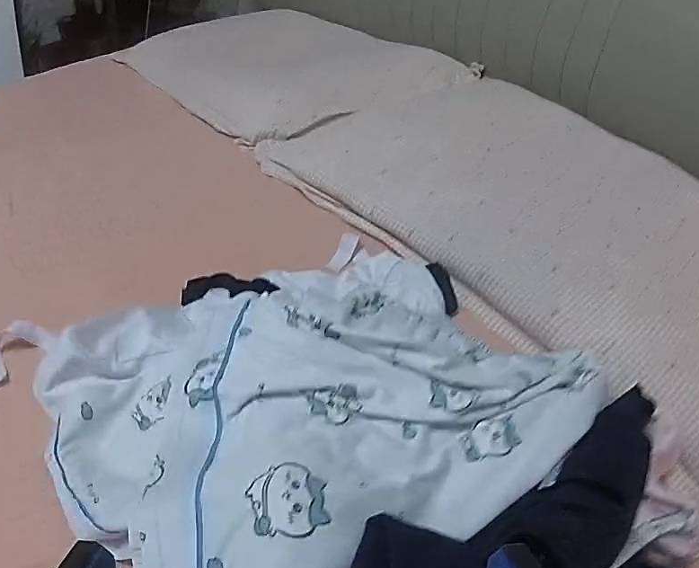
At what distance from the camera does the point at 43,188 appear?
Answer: 63.2 centimeters.
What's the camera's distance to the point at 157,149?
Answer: 72.9 centimeters.
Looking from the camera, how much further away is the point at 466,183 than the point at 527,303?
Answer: 12.8 centimeters.
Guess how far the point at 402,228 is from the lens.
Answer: 55.5 centimeters.
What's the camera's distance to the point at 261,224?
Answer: 58.5 centimeters.
